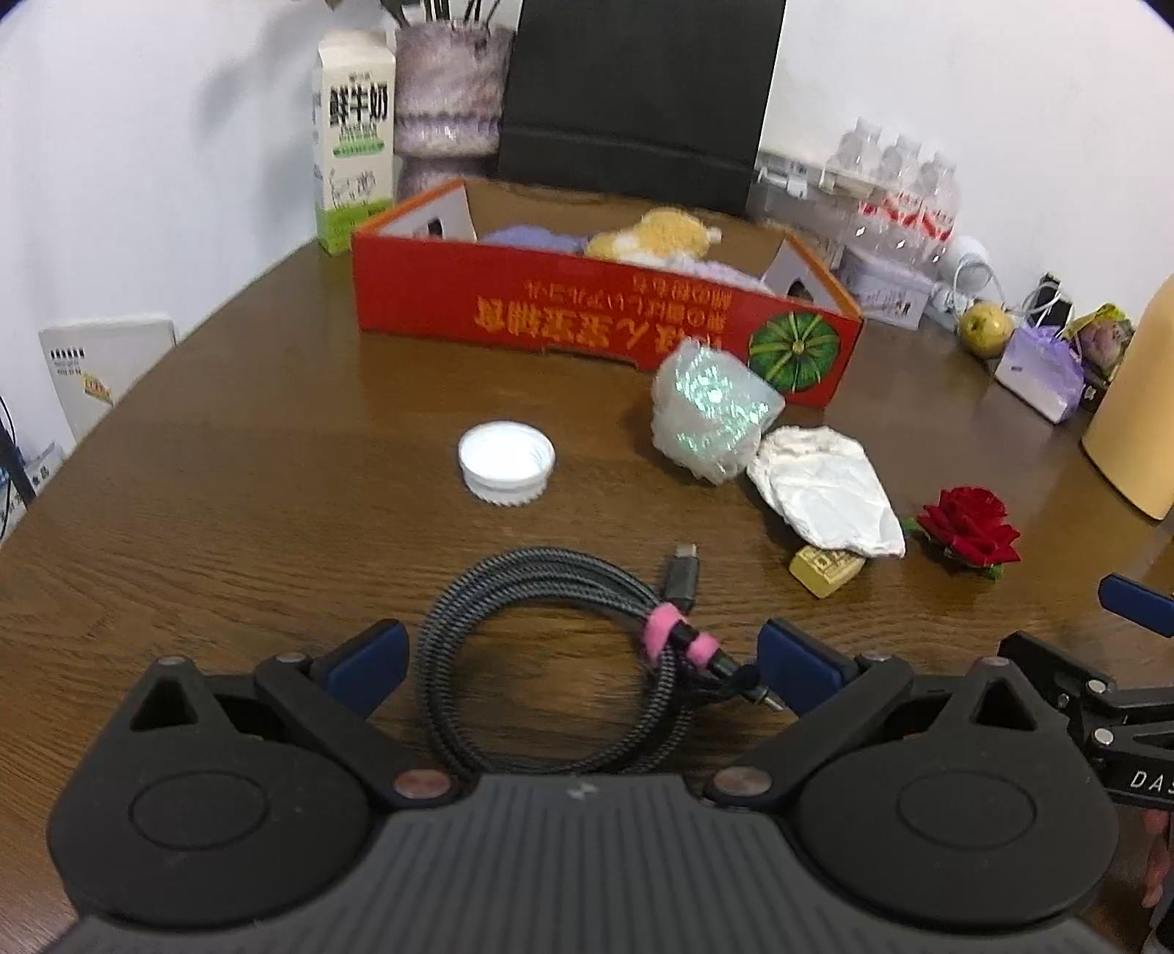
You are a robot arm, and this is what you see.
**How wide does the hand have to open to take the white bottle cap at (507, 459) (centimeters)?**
3.9

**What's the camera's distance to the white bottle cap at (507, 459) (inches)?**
9.0

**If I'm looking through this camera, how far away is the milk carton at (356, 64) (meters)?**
0.353

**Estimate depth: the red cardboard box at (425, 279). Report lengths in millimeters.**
307

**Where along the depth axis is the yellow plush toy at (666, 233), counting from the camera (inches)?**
14.7

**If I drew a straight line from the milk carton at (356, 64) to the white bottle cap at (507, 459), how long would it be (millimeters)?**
429

